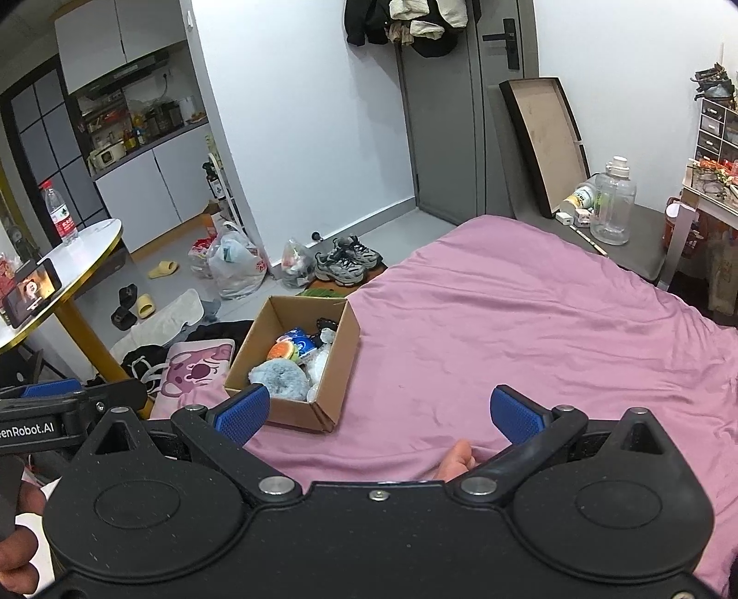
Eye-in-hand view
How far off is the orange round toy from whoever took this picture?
19.7 in
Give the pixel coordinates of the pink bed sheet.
column 531, row 323
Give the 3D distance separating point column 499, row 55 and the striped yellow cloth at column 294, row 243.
not in this picture
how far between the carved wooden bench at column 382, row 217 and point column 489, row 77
not visible
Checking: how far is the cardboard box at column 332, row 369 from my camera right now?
17.5 in
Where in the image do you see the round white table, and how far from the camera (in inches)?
column 88, row 251, 22.8 in
